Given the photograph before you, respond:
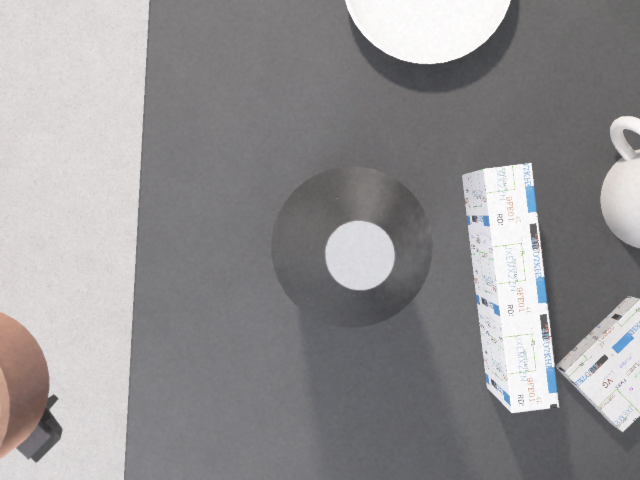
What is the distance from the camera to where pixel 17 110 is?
1.553 m

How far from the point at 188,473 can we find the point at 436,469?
0.713ft

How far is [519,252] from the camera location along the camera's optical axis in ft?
1.779

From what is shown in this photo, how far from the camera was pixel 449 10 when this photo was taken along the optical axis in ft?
2.013

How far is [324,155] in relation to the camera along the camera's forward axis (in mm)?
622

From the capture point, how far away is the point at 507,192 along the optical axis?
21.28 inches

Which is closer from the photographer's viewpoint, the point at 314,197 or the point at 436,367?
the point at 314,197

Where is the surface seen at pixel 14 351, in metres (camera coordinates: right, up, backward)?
(-0.140, -0.051, -0.330)

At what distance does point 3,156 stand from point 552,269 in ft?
4.267

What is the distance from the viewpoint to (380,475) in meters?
0.632

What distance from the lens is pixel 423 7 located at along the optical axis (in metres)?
0.613

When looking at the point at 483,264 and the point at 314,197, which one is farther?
the point at 483,264

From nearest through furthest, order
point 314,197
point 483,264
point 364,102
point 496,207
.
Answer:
point 314,197, point 496,207, point 483,264, point 364,102

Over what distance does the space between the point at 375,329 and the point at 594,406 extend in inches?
7.93

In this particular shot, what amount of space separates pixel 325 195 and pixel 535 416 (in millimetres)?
368

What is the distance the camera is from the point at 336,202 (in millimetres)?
357

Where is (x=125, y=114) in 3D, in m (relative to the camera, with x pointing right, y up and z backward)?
(-0.419, 0.270, -1.554)
